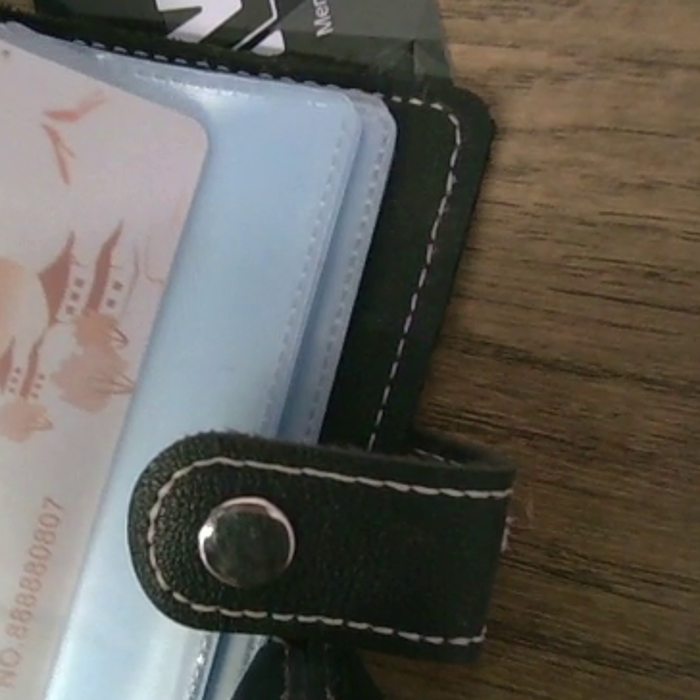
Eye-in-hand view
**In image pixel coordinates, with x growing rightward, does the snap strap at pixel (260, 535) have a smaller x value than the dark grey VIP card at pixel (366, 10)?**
Yes

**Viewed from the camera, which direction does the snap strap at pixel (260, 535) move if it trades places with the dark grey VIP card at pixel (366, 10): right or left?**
Right

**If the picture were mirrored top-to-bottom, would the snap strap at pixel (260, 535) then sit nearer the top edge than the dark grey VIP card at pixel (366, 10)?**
Yes

